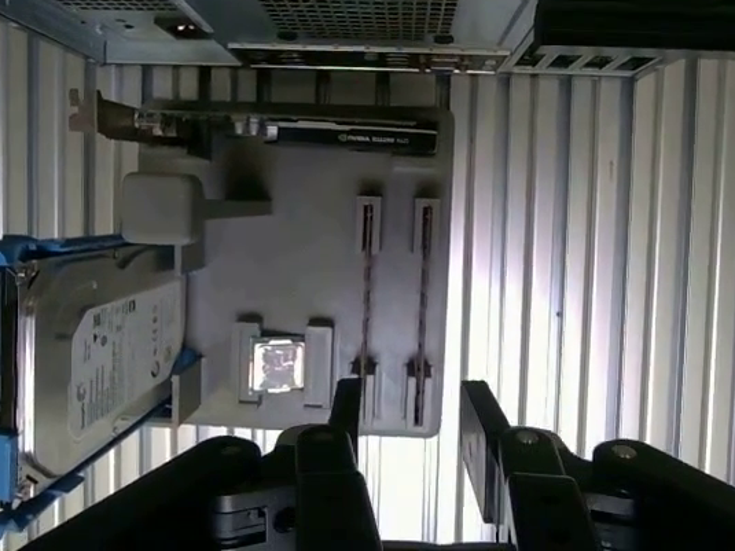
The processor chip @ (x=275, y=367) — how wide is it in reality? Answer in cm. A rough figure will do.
4 cm.
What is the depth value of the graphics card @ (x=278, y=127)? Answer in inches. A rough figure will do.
11 in.
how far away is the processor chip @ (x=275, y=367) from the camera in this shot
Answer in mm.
350 mm.
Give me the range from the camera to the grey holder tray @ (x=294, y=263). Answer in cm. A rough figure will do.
35 cm.
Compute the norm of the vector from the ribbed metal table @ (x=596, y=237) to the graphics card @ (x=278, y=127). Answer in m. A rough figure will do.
0.22 m.
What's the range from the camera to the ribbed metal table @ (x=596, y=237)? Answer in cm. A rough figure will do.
35 cm.
